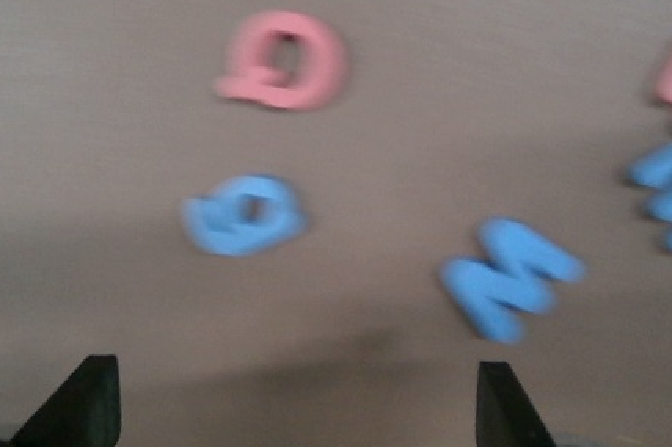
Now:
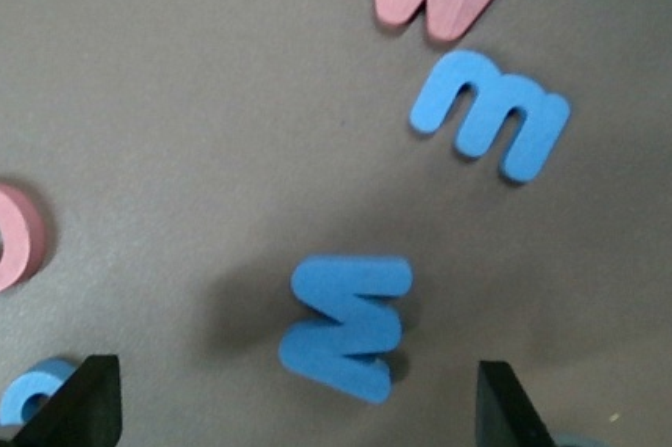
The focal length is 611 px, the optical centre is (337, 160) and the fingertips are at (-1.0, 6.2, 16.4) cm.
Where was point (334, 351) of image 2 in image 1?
[482, 289]
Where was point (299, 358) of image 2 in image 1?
[458, 279]
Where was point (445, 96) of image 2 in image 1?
[666, 169]
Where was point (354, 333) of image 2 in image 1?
[504, 284]
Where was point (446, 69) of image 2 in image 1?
out of view
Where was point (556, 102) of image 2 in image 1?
out of view
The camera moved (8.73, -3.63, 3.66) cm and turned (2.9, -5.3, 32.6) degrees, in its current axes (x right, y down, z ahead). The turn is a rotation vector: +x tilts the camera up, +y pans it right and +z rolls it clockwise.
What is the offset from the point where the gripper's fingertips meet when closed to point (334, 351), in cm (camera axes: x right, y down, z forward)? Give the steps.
In image 1: (482, 289)
Lens distortion: small
Without the rotation = (482, 289) rotated by (-2.9, 5.3, -32.6) degrees = (600, 206)
Shift in x = 600 - 334 = 266 px
Pixels from centre = 600 - 337 = 263 px
Depth = (focal length · move right - pixels from centre · move ahead) / shift = (611 · 8.73 - 263 · 3.66) / 266 = (5334.03 - 962.58) / 266 = 4371.45 / 266 = 16.4 cm
Right of the camera = (x - centre x) · depth / focal length = (334 - 337) · 16.4 / 611 = -0.1 cm
Down from the camera = (y - centre y) · depth / focal length = (351 - 160) · 16.4 / 611 = 5.1 cm
Offset = (right, down, depth) - fingertips = (-0.1, 5.1, 16.4) - (-1.0, 6.2, 16.4) = (0.9, -1.1, 0.0) cm
Between the fingers? maybe
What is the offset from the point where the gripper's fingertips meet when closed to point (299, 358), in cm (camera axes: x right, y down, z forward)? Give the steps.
In image 1: (458, 279)
Lens distortion: small
Without the rotation = (458, 279) rotated by (-2.9, 5.3, -32.6) degrees = (572, 210)
Shift in x = 572 - 299 = 273 px
Pixels from centre = 572 - 337 = 235 px
Depth = (focal length · move right - pixels from centre · move ahead) / shift = (611 · 8.73 - 235 · 3.66) / 273 = (5334.03 - 860.1) / 273 = 4473.93 / 273 = 16.4 cm
Right of the camera = (x - centre x) · depth / focal length = (299 - 337) · 16.4 / 611 = -1.0 cm
Down from the camera = (y - centre y) · depth / focal length = (358 - 160) · 16.4 / 611 = 5.3 cm
Offset = (right, down, depth) - fingertips = (-1.0, 5.3, 16.4) - (-1.0, 6.2, 16.4) = (0.0, -0.9, 0.0) cm
Between the fingers? yes
